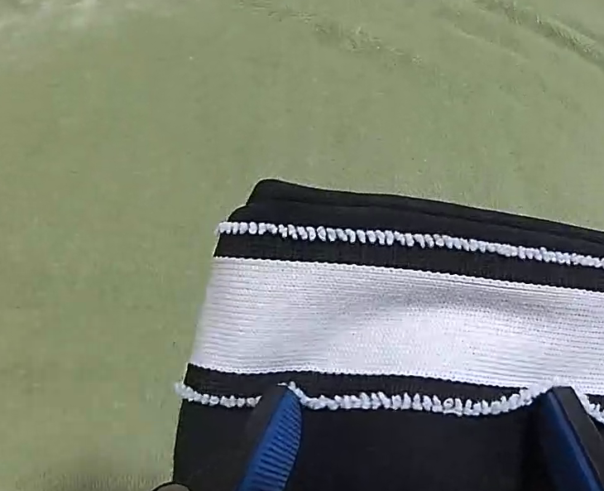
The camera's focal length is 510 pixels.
the depth at the green bed cover located at [99, 91]?
Options: 2.3 in | 5.7 in | 3.6 in | 9.0 in
9.0 in
Let me check the distance from the point at [128, 132] to the green bed cover located at [99, 91].
Options: 0.8 in | 0.4 in | 1.6 in | 3.0 in
1.6 in
how far is it the point at [572, 262] to the point at [86, 267]
Options: 38.4 in | 20.6 in | 11.1 in | 5.9 in
5.9 in
Q: distance between the point at [535, 202] and the point at [236, 276]?
Options: 7.9 in | 5.5 in
5.5 in
How far off is the point at [572, 262] from whoever took this picture?
Options: 4.1 in | 7.7 in
4.1 in
What's the distance from my viewpoint to the point at [535, 202]?
Options: 15.6 in | 7.6 in | 10.9 in
7.6 in
I'd like to know the distance between the point at [295, 179] and the point at [226, 158].
Options: 1.2 in | 0.7 in
1.2 in
